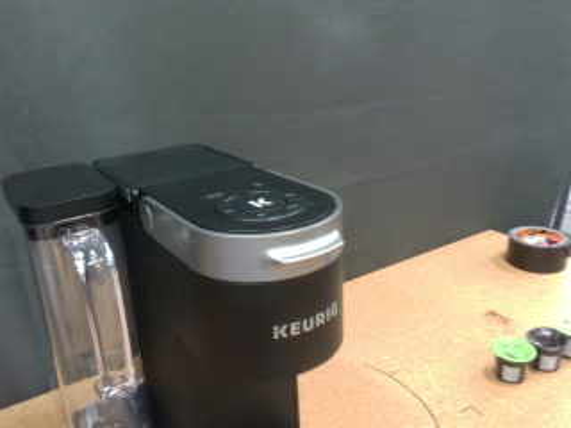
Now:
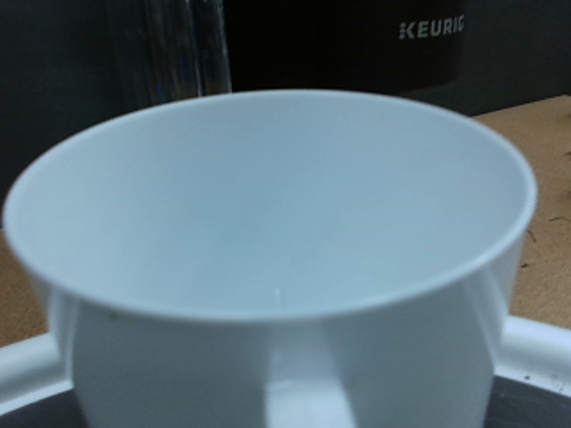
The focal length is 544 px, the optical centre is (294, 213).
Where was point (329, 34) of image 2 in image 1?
[211, 326]
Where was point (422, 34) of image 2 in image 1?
[295, 332]
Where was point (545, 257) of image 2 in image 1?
out of view
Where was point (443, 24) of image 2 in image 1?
[315, 319]
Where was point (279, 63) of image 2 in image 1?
[174, 325]
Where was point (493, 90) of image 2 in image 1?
[418, 236]
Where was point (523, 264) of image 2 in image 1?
out of view
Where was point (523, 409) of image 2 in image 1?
out of view
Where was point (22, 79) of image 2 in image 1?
out of view
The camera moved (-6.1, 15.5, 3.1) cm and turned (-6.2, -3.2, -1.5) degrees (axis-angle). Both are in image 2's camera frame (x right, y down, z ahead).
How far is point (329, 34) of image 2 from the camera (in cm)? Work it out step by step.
Same point in image 1: (211, 326)
Lens distortion: small
Corrected for the turn = (211, 326) rotated by (6.2, 3.2, 1.5) degrees = (241, 263)
Parallax in y = 263 - 34 = 229 px
Pixels from centre = 263 - 213 = 50 px
Depth = (focal length * move down - pixels from centre * move ahead) / parallax = (544 * 15.5 - 50 * 3.1) / 229 = (8432 - 155) / 229 = 8277 / 229 = 36.1 cm
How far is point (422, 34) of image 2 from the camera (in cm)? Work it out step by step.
Same point in image 1: (295, 332)
Lens distortion: small
Corrected for the turn = (295, 332) rotated by (6.2, 3.2, 1.5) degrees = (323, 272)
Parallax in y = 272 - 34 = 238 px
Pixels from centre = 272 - 213 = 59 px
Depth = (focal length * move down - pixels from centre * move ahead) / parallax = (544 * 15.5 - 59 * 3.1) / 238 = (8432 - 182.9) / 238 = 8249.1 / 238 = 34.7 cm
